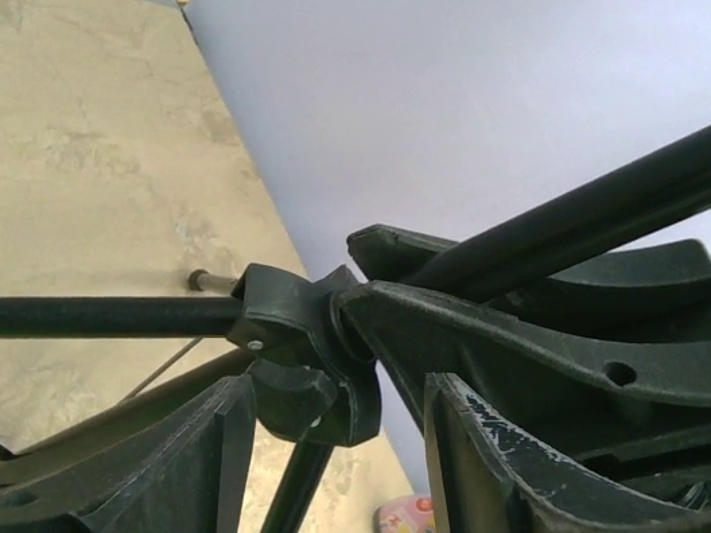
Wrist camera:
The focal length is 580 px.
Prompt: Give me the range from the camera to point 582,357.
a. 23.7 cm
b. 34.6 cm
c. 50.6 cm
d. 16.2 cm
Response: d

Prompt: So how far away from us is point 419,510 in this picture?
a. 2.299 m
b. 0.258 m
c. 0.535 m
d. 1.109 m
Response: c

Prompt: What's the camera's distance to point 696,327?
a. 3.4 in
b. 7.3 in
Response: b

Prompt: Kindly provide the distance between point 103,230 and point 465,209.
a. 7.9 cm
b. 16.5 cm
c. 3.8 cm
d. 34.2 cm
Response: d

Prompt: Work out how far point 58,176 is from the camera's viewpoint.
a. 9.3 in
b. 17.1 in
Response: b

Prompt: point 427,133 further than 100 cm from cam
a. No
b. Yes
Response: a

